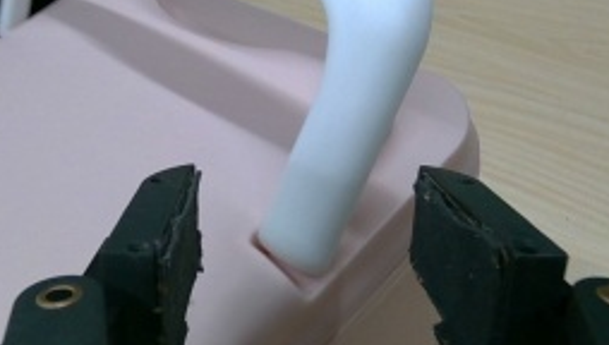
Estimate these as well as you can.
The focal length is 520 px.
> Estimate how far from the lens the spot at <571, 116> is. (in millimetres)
343 millimetres.
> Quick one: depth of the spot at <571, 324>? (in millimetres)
67 millimetres.
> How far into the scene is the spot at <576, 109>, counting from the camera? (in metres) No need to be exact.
0.35 metres.
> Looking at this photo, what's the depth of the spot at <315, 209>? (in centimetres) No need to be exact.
11 centimetres.
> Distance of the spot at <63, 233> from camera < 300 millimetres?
Yep.
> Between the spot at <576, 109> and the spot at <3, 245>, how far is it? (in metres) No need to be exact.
0.33 metres.
